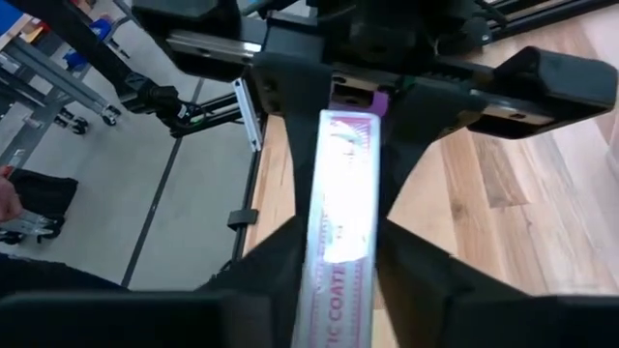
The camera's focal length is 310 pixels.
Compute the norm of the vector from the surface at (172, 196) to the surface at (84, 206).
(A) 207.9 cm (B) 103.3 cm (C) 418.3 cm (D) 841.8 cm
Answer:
(B) 103.3 cm
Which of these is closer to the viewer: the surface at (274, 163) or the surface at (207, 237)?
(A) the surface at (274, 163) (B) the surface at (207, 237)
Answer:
(A) the surface at (274, 163)
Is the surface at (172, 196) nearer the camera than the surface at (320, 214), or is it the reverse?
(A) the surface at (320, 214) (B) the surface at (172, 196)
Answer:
(A) the surface at (320, 214)
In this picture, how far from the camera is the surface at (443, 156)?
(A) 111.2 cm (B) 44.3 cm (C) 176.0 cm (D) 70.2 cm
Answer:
(B) 44.3 cm
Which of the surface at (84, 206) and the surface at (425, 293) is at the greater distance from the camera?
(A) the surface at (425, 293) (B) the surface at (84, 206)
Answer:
(B) the surface at (84, 206)
